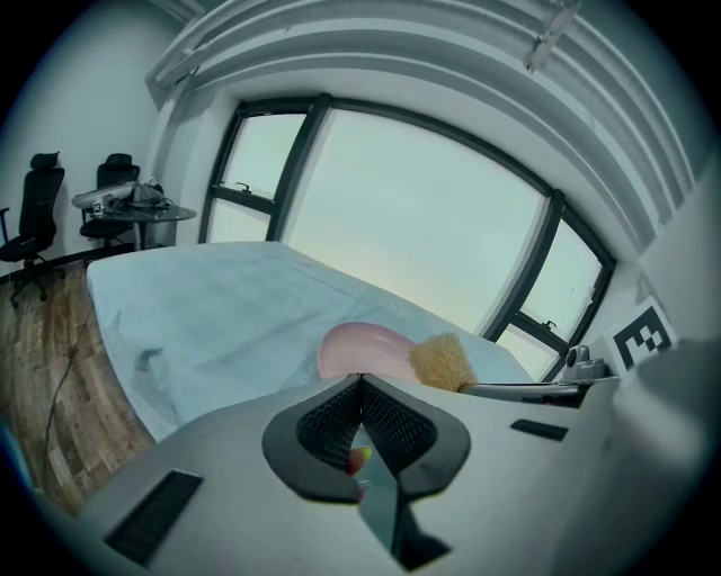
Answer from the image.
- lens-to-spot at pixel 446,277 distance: 99.0cm.
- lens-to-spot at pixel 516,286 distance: 83.1cm.
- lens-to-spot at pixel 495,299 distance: 94.5cm.
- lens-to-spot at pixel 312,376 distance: 22.8cm.
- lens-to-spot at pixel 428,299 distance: 105.2cm.
